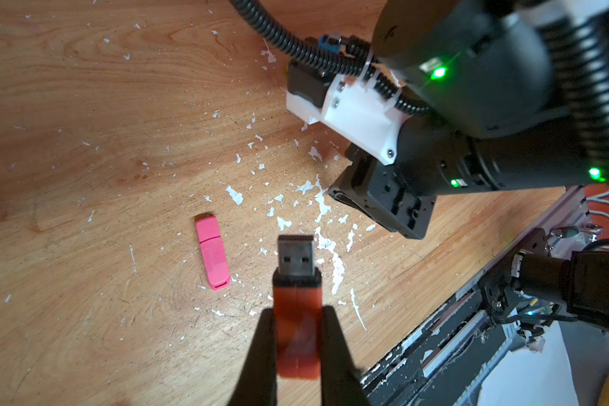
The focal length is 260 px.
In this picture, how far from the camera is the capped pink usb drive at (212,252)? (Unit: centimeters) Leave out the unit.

22.5

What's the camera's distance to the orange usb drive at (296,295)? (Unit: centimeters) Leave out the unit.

8.1

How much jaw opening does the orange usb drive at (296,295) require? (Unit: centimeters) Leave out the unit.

1.5

